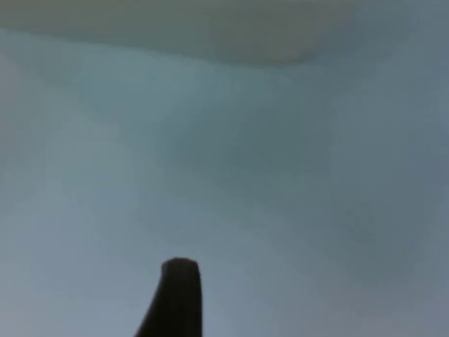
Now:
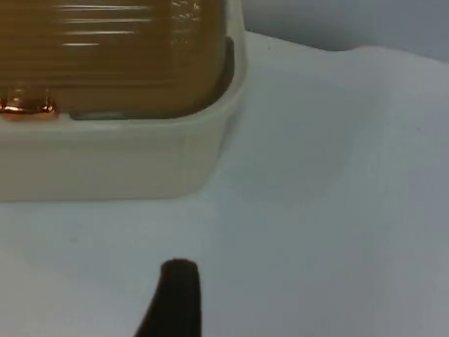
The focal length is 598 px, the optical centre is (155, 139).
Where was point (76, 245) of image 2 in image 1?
[125, 84]
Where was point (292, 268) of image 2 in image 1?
[414, 118]
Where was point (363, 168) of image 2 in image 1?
out of view
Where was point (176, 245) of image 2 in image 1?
[257, 85]
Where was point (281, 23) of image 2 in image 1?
out of view
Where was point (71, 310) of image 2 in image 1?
[123, 169]
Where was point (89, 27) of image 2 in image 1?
out of view
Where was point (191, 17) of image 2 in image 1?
out of view
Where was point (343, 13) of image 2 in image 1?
out of view
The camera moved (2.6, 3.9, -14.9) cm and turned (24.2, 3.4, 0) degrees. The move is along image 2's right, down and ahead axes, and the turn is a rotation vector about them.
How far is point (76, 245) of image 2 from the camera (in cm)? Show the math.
Match in image 1: (125, 84)
Lens distortion: small
With the camera's turn undone = (125, 84) rotated by (-24.2, -3.4, 0) degrees = (86, 345)
Shift in y = 345 - 245 = 100 px
Pixels from centre = 345 - 139 = 206 px
Depth = (focal length * move down - pixels from centre * move ahead) / shift = (598 * 3.9 - 206 * (-14.9)) / 100 = (2332.2 - (-3069.4)) / 100 = 5401.6 / 100 = 54.0 cm
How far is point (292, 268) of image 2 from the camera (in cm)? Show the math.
Match in image 1: (414, 118)
Lens distortion: small
With the camera's turn undone = (414, 118) rotated by (-24.2, -3.4, 0) degrees = (391, 380)
Shift in y = 380 - 268 = 112 px
Pixels from centre = 380 - 139 = 241 px
Depth = (focal length * move down - pixels from centre * move ahead) / shift = (598 * 3.9 - 241 * (-14.9)) / 112 = (2332.2 - (-3590.9)) / 112 = 5923.1 / 112 = 52.9 cm
